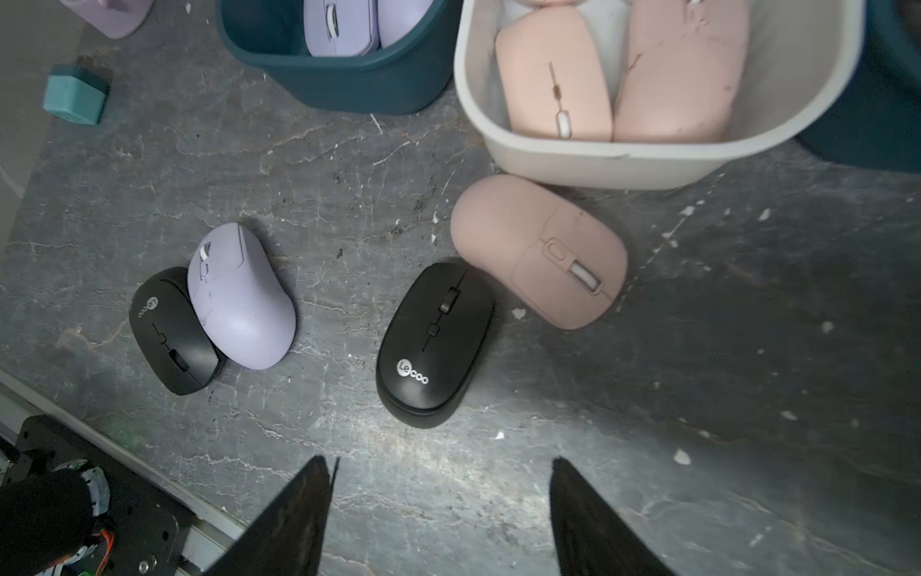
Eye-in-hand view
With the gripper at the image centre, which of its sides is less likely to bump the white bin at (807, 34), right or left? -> left
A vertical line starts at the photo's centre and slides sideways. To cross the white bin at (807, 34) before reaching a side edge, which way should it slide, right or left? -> right
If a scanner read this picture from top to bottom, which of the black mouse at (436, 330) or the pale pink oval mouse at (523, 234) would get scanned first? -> the pale pink oval mouse
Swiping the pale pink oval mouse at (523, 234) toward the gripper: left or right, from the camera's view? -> left
